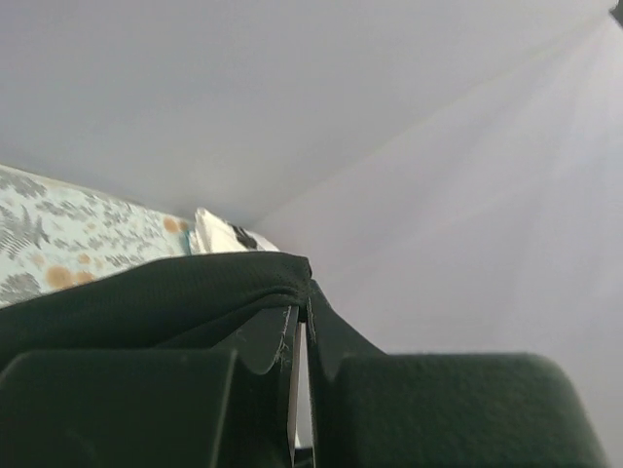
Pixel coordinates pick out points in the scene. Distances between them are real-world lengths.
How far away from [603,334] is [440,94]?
0.558 metres

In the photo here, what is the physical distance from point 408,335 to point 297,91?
0.560 metres

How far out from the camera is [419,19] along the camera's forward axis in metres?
0.629

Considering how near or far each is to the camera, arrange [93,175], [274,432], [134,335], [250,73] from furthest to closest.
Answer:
[93,175]
[250,73]
[134,335]
[274,432]

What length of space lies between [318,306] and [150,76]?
1.916ft

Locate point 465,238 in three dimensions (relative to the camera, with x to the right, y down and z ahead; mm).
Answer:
(344, 2, 809)

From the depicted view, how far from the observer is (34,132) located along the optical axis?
0.592 meters

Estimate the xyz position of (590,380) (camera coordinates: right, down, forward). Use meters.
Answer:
(0.509, 0.254, 0.670)

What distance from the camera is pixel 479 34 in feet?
2.296

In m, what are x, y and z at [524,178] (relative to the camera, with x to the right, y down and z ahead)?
(0.447, -0.119, 0.768)

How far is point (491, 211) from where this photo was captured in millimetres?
791

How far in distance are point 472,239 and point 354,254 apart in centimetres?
26.9

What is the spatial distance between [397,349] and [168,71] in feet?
2.313

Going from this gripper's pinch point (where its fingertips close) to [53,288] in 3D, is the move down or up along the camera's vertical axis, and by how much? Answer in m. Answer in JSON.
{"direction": "down", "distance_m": 0.059}

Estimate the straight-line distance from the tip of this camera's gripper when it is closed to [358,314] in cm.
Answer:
78.6

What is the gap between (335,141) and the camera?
2.858ft

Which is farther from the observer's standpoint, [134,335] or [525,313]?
[525,313]

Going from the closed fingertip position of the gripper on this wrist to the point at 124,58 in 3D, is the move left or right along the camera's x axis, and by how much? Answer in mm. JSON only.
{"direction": "left", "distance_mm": 252}

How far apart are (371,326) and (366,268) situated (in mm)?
134

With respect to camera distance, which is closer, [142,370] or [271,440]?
[142,370]

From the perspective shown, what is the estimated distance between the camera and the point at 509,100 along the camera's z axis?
80.1 cm

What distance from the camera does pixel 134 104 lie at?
61.0 centimetres

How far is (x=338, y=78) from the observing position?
69.7 centimetres

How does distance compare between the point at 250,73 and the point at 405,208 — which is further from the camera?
the point at 405,208

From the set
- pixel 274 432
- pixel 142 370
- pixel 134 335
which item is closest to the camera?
pixel 142 370

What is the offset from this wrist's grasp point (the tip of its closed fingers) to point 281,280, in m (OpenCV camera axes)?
(-0.006, -0.003, -0.017)

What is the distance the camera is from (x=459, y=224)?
81.9 centimetres
